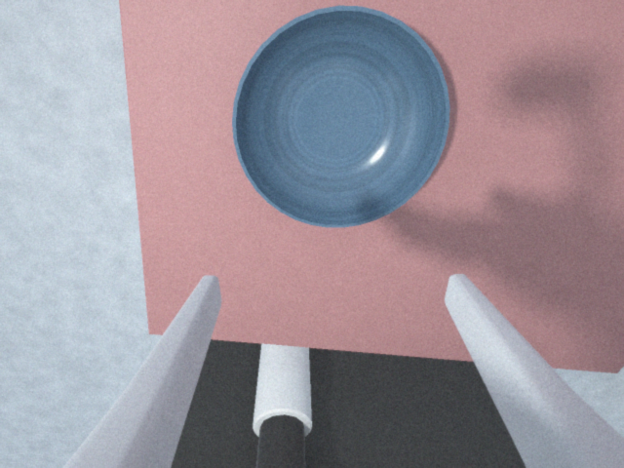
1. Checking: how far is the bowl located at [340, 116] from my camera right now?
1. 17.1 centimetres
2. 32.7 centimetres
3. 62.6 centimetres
2
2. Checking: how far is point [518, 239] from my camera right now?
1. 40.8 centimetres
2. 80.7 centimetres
1
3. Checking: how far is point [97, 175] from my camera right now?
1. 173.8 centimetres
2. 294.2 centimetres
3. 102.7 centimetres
3
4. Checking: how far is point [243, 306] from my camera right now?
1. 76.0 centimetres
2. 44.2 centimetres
2
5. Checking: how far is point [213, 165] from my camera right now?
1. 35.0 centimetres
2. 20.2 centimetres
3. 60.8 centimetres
1
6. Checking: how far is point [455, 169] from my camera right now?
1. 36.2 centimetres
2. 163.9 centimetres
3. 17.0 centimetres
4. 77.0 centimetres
1
